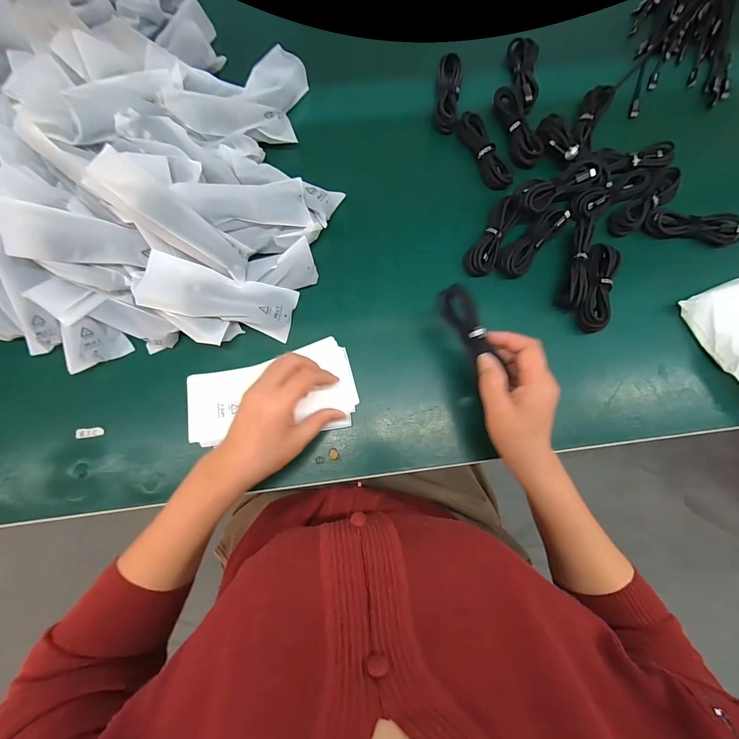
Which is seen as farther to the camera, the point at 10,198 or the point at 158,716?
the point at 10,198

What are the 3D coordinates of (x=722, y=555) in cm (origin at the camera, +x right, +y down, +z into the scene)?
(123.7, 65.2, 117.9)

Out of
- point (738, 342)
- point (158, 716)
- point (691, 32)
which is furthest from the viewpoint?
point (691, 32)

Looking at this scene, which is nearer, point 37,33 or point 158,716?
point 158,716

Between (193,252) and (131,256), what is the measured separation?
6.6 centimetres

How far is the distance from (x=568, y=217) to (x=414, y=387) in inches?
10.99

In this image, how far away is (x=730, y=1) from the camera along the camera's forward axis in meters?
0.470

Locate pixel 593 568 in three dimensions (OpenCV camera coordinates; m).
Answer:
(0.205, 0.182, 0.307)

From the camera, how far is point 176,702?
0.177 meters

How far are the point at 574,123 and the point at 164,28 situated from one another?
0.554 meters

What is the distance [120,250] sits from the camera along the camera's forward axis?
0.352 m

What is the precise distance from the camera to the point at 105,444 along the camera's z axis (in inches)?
14.70

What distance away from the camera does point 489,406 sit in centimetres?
31.3

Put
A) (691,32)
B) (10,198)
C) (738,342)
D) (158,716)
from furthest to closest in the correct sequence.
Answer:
(691,32), (738,342), (10,198), (158,716)

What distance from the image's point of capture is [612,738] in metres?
0.154

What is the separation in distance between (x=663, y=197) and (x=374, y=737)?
1.961 feet

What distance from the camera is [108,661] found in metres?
0.257

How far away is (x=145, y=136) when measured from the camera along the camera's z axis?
35.5 cm

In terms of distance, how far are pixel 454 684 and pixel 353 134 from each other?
22.67 inches

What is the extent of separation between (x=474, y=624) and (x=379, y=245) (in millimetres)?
388

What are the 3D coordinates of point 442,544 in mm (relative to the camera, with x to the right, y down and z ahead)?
(52, 124, 237)

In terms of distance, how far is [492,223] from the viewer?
16.40 inches

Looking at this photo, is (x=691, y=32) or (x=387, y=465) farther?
(x=691, y=32)
